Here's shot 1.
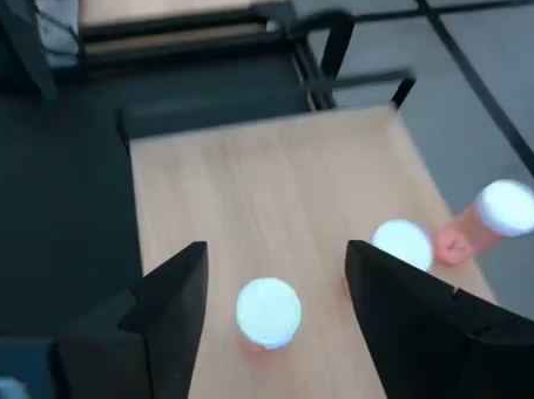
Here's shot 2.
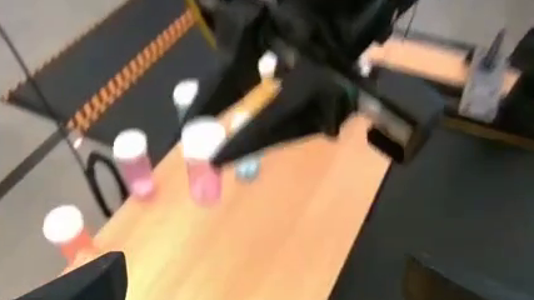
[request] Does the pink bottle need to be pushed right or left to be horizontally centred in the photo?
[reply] right
